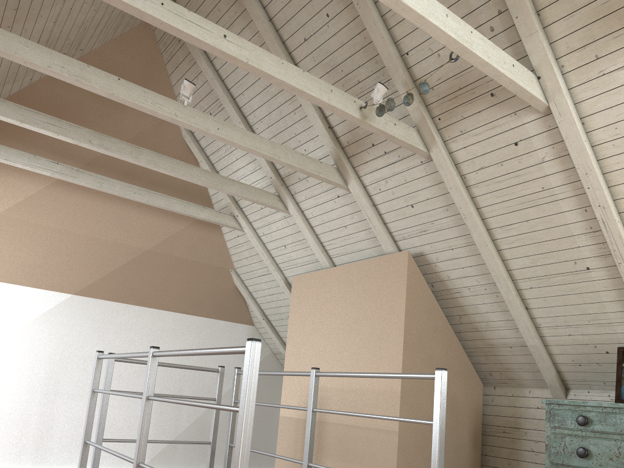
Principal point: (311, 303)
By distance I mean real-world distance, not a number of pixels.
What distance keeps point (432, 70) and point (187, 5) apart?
1.57m

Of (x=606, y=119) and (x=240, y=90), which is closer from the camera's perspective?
(x=606, y=119)

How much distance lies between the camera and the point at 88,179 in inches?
132

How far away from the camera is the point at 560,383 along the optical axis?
2947 mm

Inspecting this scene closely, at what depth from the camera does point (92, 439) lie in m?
4.01

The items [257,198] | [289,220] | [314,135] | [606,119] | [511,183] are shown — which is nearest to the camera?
[606,119]

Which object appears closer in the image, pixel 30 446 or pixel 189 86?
pixel 189 86

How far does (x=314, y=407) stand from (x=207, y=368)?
871 mm

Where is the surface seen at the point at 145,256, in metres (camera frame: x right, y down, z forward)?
(-1.28, -0.36, 4.11)

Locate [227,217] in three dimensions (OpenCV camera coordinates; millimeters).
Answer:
(-619, -630, 3933)

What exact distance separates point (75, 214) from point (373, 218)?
2107 mm

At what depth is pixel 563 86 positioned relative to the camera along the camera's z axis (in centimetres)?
203

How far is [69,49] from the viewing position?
120 inches

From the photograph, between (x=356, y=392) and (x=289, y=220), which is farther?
(x=289, y=220)

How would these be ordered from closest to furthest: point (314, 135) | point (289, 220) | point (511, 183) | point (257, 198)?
1. point (511, 183)
2. point (314, 135)
3. point (257, 198)
4. point (289, 220)

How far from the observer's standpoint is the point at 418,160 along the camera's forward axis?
2.68 meters

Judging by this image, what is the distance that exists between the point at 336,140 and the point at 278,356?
99.7 inches

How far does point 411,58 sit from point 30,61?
5.16 ft

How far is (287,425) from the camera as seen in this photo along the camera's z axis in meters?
3.64

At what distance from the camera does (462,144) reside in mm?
2473

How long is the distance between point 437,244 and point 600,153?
3.19ft

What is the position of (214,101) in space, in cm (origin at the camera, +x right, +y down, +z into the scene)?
(-62, -128, 339)

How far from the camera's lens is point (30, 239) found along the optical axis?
3.68 metres
